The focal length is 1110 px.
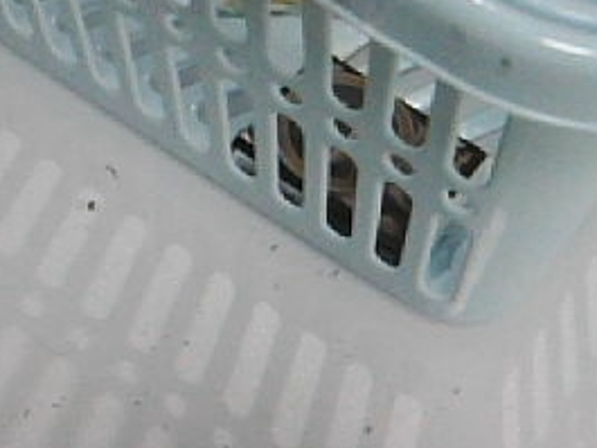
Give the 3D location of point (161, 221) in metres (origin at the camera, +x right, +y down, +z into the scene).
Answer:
(-0.048, -0.001, 0.397)

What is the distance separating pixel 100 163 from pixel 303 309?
0.092m

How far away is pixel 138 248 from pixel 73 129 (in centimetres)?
5.6

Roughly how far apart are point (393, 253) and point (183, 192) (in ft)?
0.273

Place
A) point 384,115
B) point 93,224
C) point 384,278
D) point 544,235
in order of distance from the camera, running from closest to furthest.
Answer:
point 384,115
point 544,235
point 384,278
point 93,224

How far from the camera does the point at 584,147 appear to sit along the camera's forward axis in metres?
0.256

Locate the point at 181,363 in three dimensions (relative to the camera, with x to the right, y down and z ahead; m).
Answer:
(-0.039, 0.046, 0.370)

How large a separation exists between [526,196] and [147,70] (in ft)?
0.485

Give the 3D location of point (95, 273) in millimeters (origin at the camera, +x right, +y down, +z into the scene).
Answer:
(-69, 17, 385)

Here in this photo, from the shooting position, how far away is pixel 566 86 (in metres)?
0.208

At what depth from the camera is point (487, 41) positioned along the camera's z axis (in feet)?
0.683

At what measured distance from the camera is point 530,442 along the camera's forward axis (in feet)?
1.185

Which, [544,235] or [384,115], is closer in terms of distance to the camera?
[384,115]

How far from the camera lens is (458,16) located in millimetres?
209

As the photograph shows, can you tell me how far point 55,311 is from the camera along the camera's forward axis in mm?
377

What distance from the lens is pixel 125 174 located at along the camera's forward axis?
40.6 cm

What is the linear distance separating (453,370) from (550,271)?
5.5 cm

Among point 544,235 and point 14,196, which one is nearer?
point 544,235

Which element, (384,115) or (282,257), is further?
(282,257)

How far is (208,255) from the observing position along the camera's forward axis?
391mm

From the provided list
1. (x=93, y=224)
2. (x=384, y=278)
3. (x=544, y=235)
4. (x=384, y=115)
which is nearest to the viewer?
(x=384, y=115)

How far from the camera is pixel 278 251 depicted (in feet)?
1.287

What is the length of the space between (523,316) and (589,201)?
0.308ft
